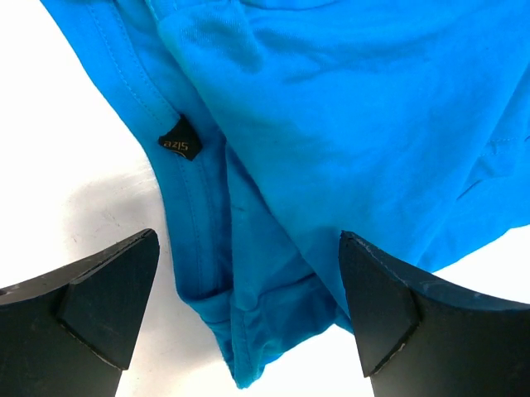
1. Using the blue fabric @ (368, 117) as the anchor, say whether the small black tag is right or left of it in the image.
left
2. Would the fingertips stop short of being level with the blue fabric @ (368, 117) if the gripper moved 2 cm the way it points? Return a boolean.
true
